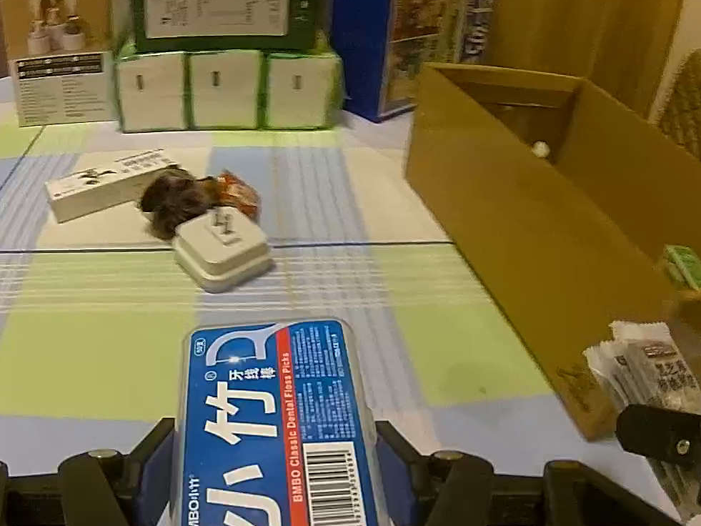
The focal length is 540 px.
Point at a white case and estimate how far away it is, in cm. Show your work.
Pixel: (224, 251)
Endpoints: (181, 268), (261, 229)
Size in the image = √((261 - 181)² + (268 - 229)²) = 89 px
Physical size ≈ 6.9 cm
Distance = focal length · physical size / size in the image = 540 · 6.9 / 89 = 41.9 cm
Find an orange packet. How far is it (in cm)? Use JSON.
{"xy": [238, 191], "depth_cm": 46.2}
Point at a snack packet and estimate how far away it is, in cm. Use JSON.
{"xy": [649, 373], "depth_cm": 17.2}
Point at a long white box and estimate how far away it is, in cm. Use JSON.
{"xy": [109, 184], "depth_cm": 46.3}
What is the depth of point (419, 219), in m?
0.490
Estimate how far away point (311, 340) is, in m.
0.158
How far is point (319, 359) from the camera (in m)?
0.153
